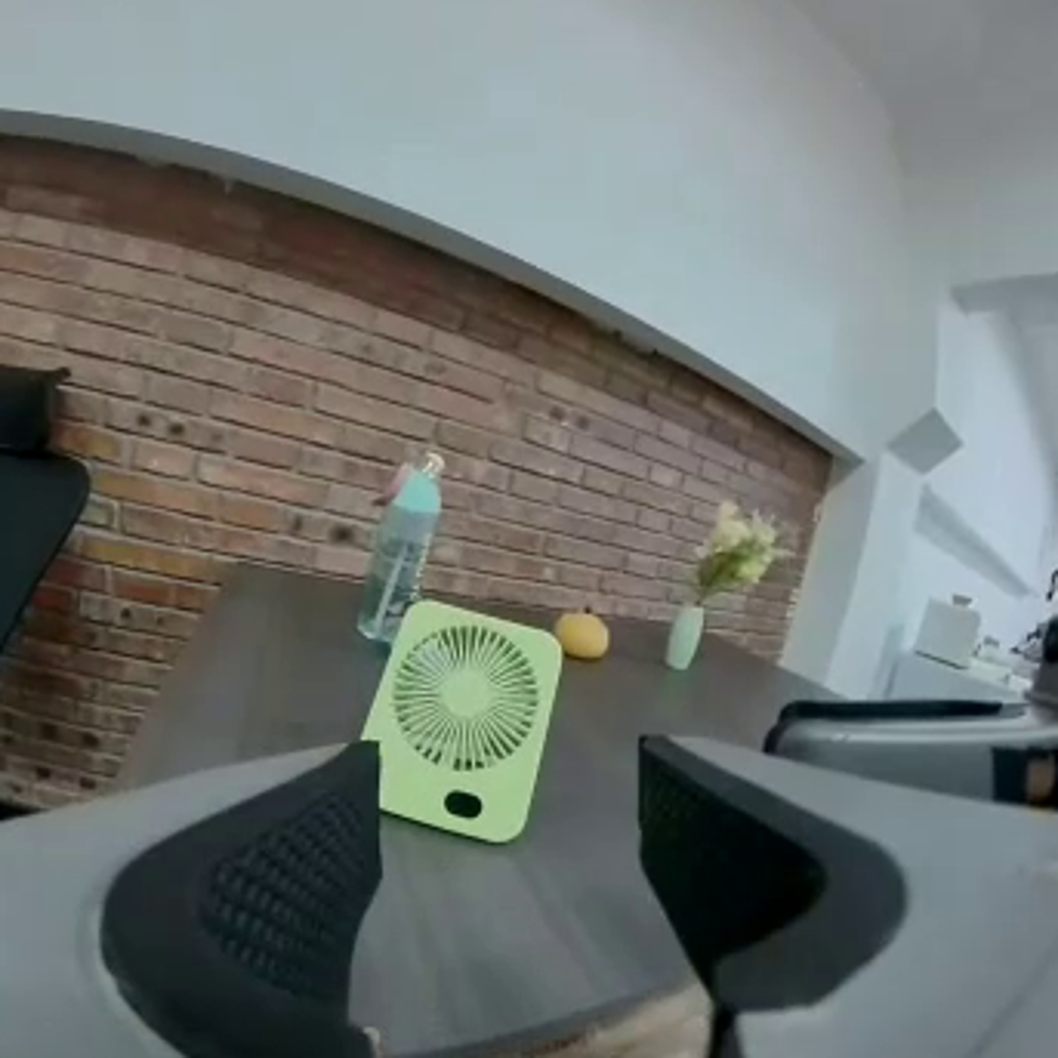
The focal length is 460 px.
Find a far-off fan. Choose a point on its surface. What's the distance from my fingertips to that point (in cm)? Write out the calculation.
Where the fingertips would meet: at (559, 728), depth ~ 11.0 cm
Far-off fan: at (470, 720), depth ~ 33.3 cm
Ahead = object depth - fingertip depth = 33.3 - 11.0 = 22.3 cm
Right of the fingertips ~ -5.1 cm
Down from the fingertips ~ 10.2 cm
Distance = sqrt(ahead**2 + right**2 + down**2) = sqrt(22.3**2 + (-5.1)**2 + 10.2**2) = 25.0 cm
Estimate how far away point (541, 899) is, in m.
0.25
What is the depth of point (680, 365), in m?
1.16
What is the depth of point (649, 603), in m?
1.22
